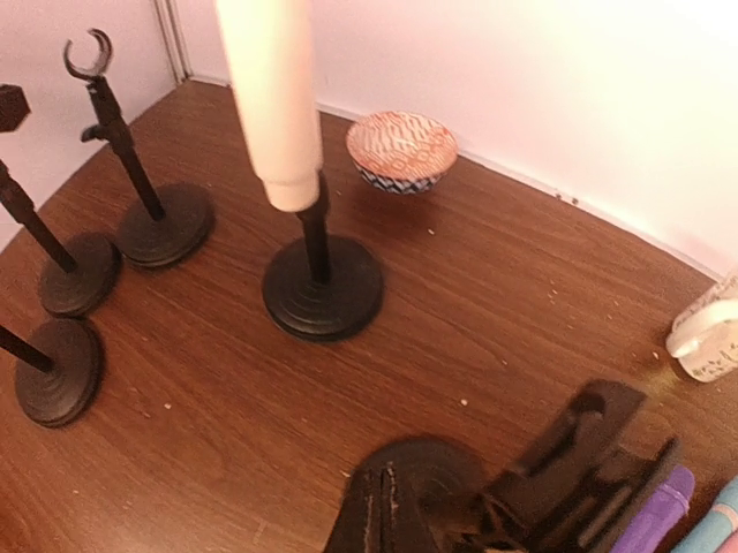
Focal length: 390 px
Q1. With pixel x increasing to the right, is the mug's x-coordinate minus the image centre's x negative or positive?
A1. Positive.

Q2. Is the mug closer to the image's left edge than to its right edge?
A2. No.

